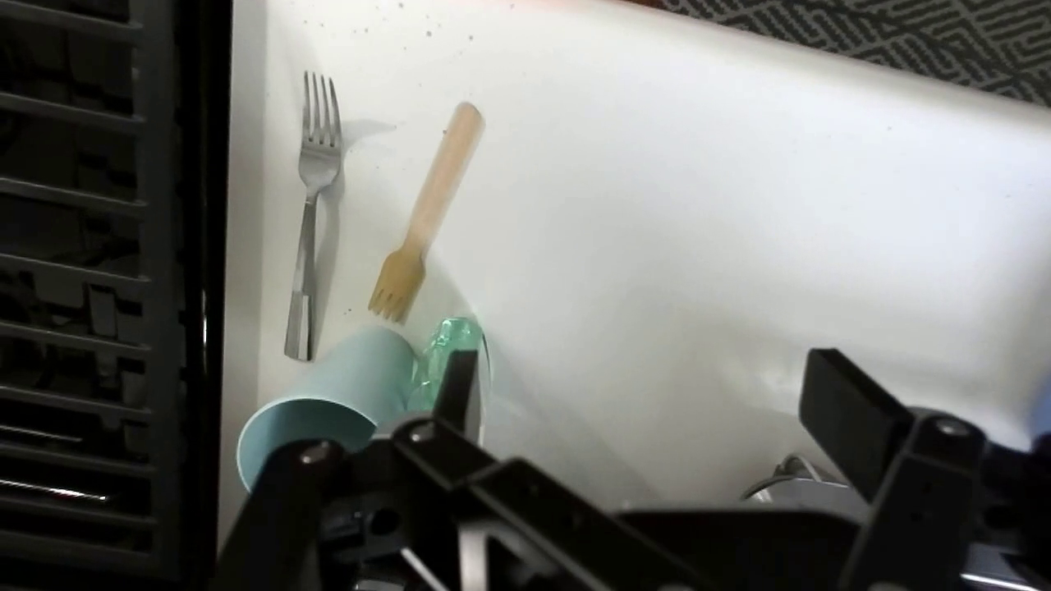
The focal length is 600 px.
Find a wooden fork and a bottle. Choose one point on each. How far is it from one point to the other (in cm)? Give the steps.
Wooden fork: pixel (430, 206), depth: about 40.5 cm
Bottle: pixel (454, 335), depth: about 41.3 cm
Offset across the image: about 8.9 cm
Depth offset = 41.3 - 40.5 = 0.8 cm
Distance = sqrt(offset across the image^2 + depth offset^2) = sqrt(8.9^2 + 0.8^2) = 8.9 cm
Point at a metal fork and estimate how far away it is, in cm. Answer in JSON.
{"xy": [316, 176], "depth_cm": 39.3}
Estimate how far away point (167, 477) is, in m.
0.45
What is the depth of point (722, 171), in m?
0.39
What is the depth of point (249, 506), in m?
0.09
